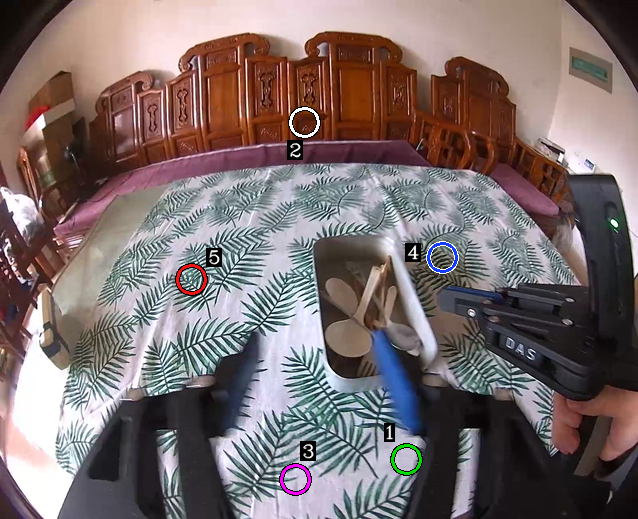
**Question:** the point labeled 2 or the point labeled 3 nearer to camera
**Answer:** the point labeled 3

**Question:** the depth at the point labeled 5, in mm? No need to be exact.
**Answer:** around 369 millimetres

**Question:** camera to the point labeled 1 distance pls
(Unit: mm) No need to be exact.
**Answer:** around 195 millimetres

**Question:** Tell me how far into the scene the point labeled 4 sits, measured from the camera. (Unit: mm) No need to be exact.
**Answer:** around 406 millimetres

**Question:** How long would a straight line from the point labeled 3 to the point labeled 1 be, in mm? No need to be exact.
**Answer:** around 120 millimetres

